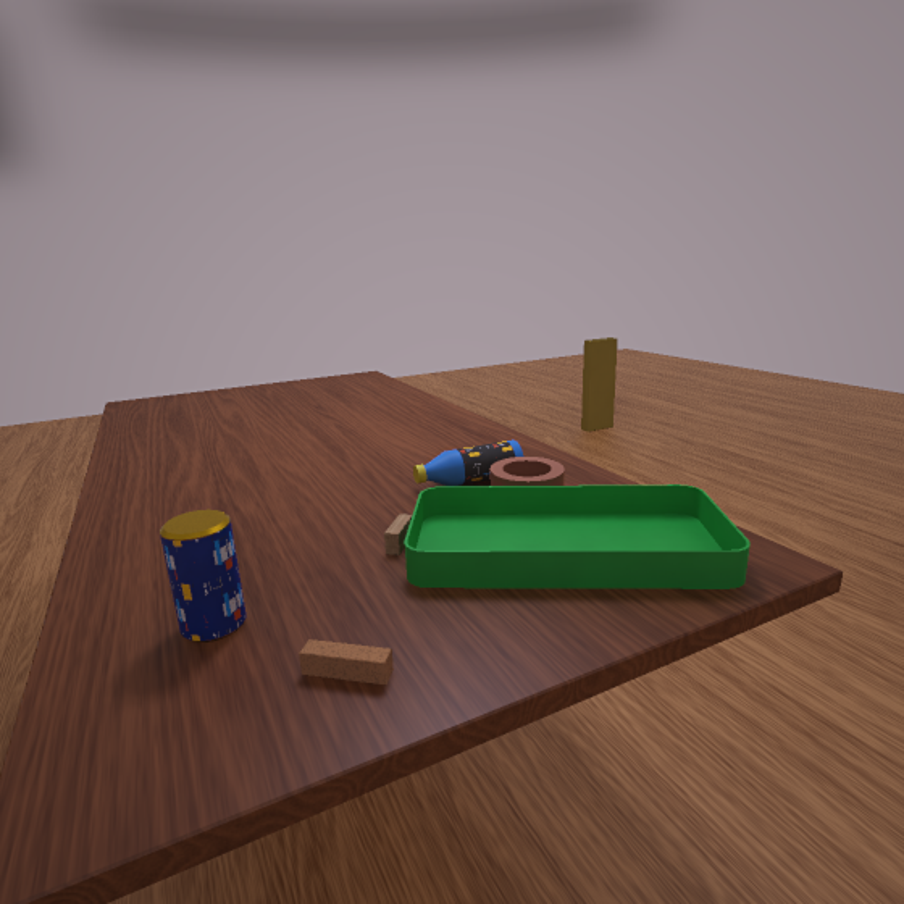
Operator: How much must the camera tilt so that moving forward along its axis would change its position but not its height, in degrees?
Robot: 18
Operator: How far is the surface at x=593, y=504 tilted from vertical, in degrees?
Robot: 0
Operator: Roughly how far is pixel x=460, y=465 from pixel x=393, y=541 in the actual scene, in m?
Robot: 0.239
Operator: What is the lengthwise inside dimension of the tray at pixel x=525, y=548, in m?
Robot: 0.388
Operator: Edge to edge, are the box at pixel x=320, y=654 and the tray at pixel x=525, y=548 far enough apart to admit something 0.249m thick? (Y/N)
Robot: N
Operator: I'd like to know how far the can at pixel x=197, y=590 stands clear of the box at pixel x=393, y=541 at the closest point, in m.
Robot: 0.191
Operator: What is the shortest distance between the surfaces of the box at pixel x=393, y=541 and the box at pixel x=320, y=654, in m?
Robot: 0.218
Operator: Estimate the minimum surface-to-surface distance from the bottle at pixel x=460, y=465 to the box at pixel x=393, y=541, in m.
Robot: 0.144
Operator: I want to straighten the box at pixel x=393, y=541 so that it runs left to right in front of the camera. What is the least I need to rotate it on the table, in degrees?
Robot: 76
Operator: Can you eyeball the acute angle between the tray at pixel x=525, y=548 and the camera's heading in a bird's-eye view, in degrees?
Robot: 86
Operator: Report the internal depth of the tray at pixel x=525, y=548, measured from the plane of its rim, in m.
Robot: 0.044
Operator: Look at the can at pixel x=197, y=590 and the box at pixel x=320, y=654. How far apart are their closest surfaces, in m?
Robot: 0.101
